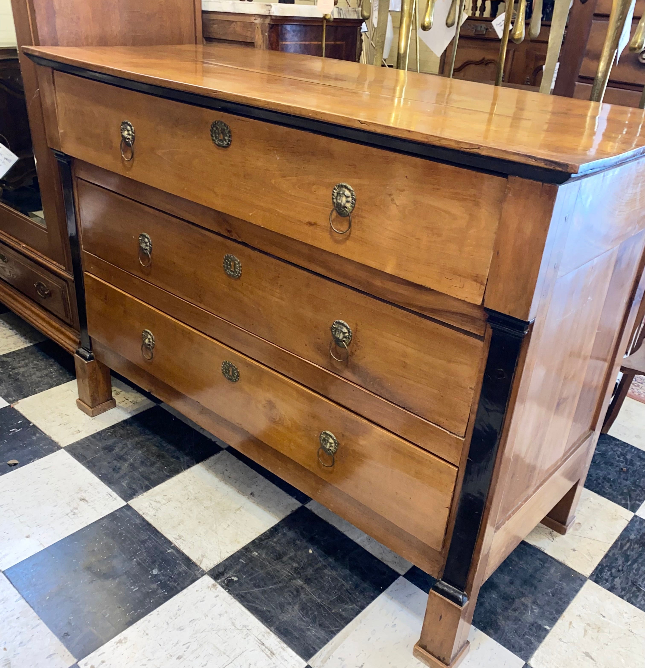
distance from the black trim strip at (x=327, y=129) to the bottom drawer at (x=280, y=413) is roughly 0.6 m
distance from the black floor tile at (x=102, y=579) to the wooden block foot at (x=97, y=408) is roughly 0.6 m
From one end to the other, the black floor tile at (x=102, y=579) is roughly 0.3 m.
